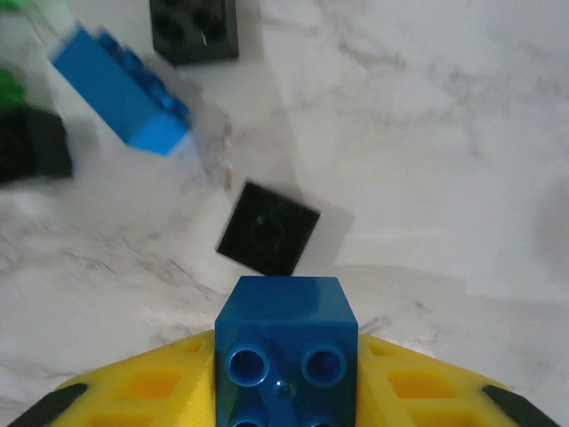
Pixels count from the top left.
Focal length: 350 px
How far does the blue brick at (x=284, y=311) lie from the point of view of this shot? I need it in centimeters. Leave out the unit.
8.5
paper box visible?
Nope
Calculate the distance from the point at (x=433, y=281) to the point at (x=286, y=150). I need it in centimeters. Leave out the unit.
8.5
